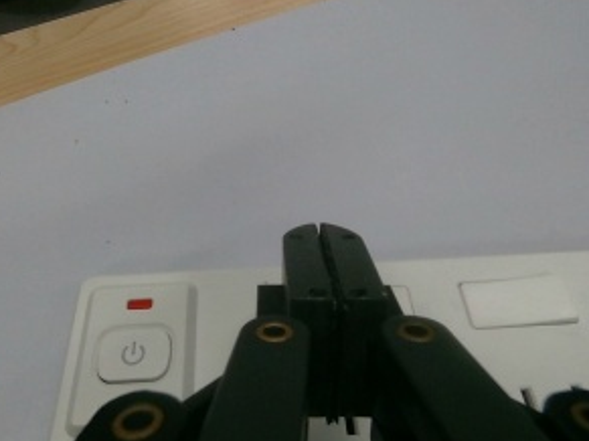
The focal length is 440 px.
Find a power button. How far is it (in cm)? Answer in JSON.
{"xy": [134, 348], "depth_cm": 10.9}
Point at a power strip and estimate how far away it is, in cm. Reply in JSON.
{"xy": [567, 320], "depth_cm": 11.7}
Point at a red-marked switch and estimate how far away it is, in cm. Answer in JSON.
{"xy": [138, 304], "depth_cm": 11.6}
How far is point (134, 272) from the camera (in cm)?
15.3
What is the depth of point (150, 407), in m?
0.059
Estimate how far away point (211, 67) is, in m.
0.214
